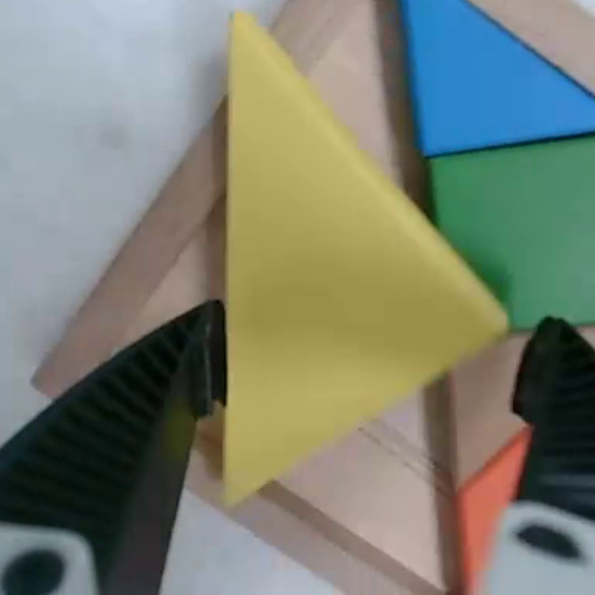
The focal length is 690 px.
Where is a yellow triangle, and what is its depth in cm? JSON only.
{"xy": [354, 305], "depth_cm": 12.8}
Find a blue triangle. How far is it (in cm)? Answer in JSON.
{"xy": [484, 91], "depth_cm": 12.2}
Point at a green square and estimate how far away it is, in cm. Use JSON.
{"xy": [543, 217], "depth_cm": 12.7}
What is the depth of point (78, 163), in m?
0.137
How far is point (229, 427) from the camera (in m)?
0.140
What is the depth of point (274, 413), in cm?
13.8
